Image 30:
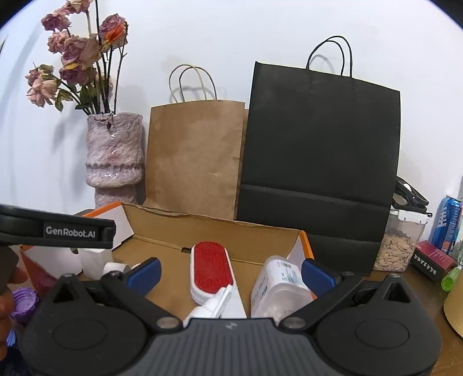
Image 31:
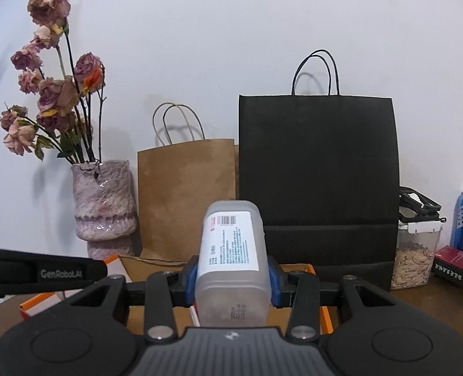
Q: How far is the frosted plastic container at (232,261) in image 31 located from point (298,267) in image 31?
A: 251 mm.
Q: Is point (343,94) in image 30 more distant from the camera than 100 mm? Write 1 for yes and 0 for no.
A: 1
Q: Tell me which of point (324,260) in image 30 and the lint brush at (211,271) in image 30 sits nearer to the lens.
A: The lint brush at (211,271) in image 30.
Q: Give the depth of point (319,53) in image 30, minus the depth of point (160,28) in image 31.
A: -142 mm.
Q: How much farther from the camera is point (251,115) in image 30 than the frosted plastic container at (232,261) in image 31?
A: 189 mm.
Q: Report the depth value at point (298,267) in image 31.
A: 329 mm.
